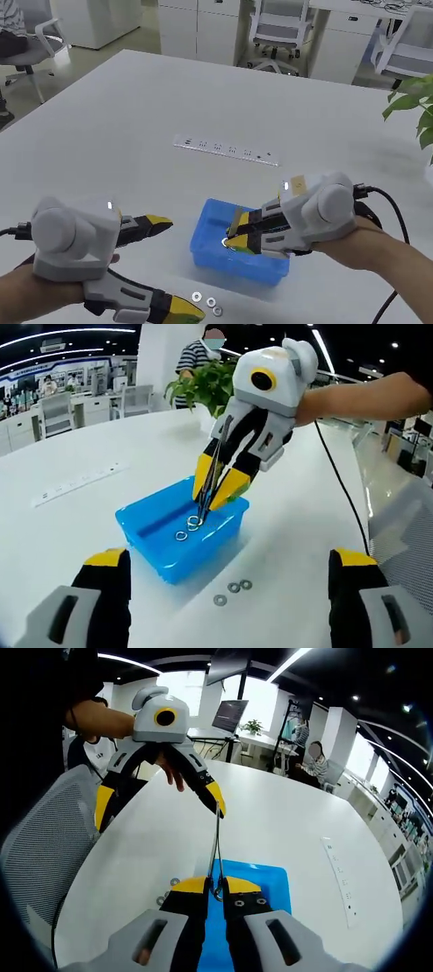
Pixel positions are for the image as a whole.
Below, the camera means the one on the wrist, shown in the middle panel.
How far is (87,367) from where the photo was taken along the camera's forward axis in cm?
361.4

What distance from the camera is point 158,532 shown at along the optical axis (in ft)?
0.913

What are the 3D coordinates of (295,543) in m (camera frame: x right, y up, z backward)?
(0.130, -0.099, -0.280)

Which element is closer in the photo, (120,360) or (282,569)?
(282,569)

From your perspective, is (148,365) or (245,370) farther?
(148,365)

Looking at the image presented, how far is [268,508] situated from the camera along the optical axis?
0.359m

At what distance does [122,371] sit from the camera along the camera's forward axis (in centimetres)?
412.3

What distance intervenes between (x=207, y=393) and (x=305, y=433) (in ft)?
2.326

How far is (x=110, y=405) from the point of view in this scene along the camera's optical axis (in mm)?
2104

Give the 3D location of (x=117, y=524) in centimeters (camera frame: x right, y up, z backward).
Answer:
(-16.9, -6.9, -27.9)

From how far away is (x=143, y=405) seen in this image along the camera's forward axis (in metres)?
2.384

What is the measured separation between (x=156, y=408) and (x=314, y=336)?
4.007 m

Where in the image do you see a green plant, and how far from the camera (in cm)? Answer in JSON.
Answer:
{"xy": [204, 390], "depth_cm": 61.0}

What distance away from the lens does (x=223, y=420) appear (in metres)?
0.204

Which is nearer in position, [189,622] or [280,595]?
[189,622]

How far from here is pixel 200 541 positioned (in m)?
0.210

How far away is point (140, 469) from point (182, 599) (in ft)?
1.140

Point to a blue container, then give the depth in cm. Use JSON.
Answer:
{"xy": [150, 540], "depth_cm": 26.2}

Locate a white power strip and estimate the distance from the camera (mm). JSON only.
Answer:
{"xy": [76, 484], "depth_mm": 350}

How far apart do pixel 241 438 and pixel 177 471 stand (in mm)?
274
